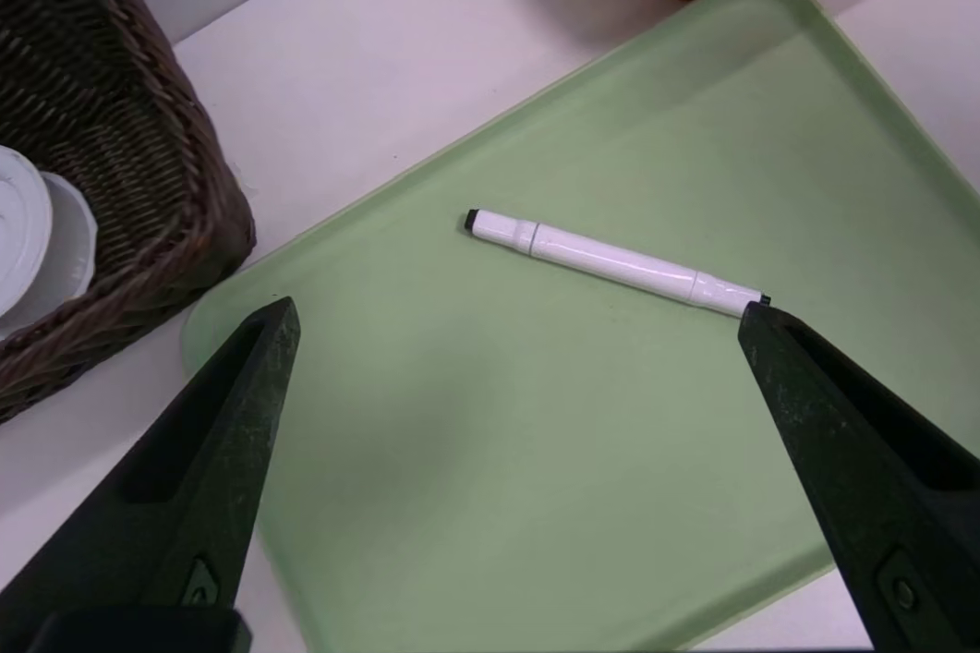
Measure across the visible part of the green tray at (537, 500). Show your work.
Real size ≈ 38.8 cm
Edges: (271, 553), (959, 177)
Size in the image = √((959 - 271)² + (553 - 177)²) = 784 px
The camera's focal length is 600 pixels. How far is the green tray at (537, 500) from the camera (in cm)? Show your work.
Distance from the camera = focal length · real size / size in the image = 600 · 38.8 / 784 = 29.7 cm
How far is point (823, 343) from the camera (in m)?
0.103
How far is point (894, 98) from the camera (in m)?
0.290
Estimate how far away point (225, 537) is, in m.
0.082
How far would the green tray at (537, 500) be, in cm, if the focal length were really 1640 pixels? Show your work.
Distance from the camera = focal length · real size / size in the image = 1640 · 38.8 / 784 = 81.2 cm
